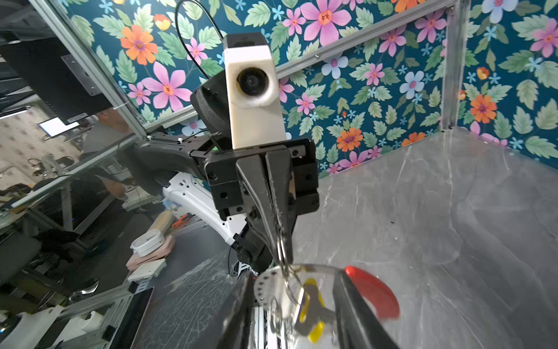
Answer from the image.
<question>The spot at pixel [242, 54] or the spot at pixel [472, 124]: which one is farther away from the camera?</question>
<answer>the spot at pixel [472, 124]</answer>
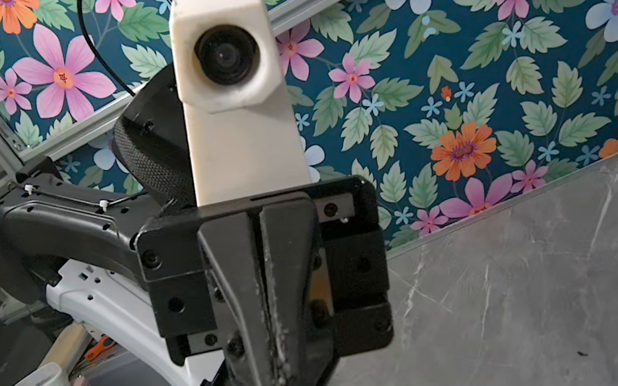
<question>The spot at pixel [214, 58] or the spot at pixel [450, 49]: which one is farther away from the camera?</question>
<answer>the spot at pixel [450, 49]</answer>
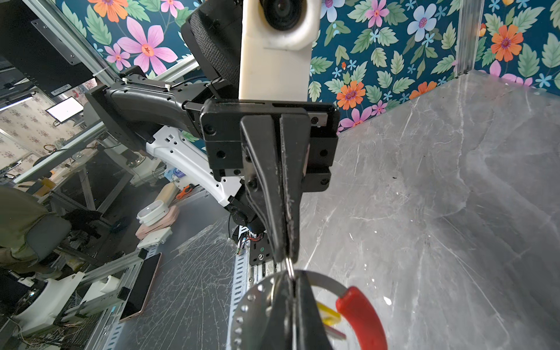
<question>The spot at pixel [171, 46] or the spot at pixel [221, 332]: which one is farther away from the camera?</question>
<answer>the spot at pixel [171, 46]</answer>
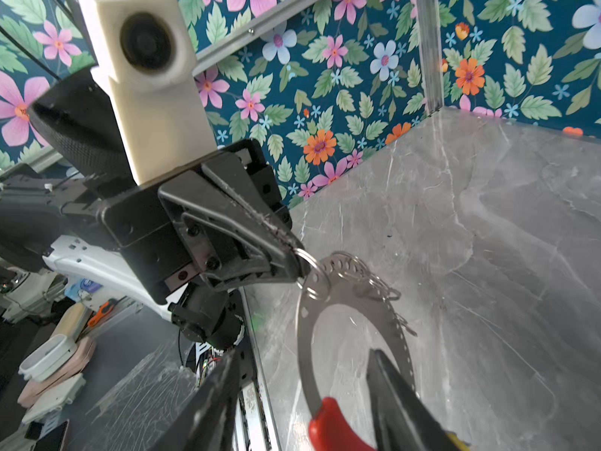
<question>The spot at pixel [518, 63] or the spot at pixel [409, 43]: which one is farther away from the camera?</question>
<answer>the spot at pixel [409, 43]</answer>
